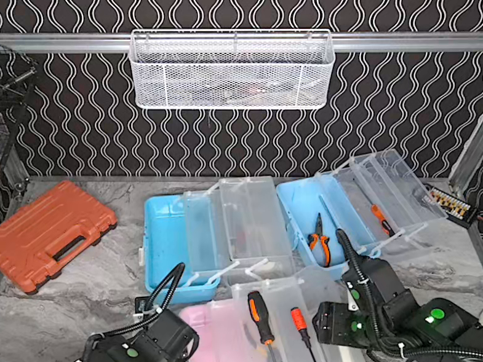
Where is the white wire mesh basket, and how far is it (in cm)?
(211, 64), 60.8 cm
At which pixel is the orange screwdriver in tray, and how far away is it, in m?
(375, 209), 1.035 m
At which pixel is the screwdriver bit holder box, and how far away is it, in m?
(458, 209), 1.136 m
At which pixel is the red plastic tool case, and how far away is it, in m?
(32, 246), 1.028 m
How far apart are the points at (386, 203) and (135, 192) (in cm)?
62.0
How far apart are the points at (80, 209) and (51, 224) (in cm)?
8.0
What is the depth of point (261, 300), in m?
0.817
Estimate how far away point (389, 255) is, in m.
1.030
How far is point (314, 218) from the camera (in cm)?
113.4
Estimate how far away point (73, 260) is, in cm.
104.9
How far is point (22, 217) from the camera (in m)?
1.077
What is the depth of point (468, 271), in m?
1.046
